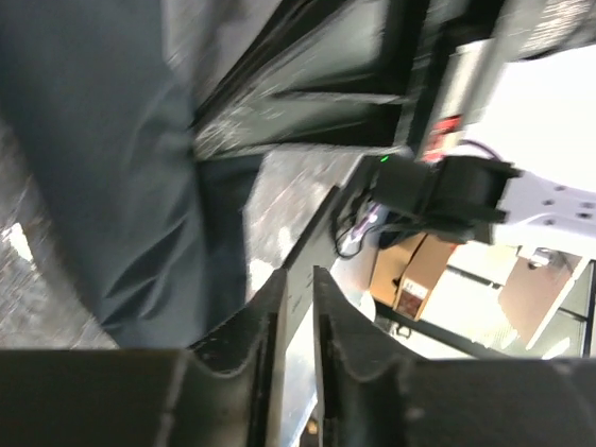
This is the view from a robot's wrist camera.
For this photo, is the spot at (x=35, y=97) or the spot at (x=567, y=174) closer to the camera?
Answer: The spot at (x=35, y=97).
distance camera the spot at (x=560, y=35)
Answer: 14.4 cm.
Between the spot at (x=27, y=431) and the spot at (x=501, y=206), what's closest to the camera?
Answer: The spot at (x=27, y=431).
Determine the distance from the spot at (x=560, y=35) to the spot at (x=501, y=206).
Answer: 27.0 cm.
What distance is the spot at (x=57, y=175) from the camera at?
Answer: 11.3 cm.
Please tell me the depth of the spot at (x=397, y=263) as seen from the camera.
Answer: 79.3 cm.
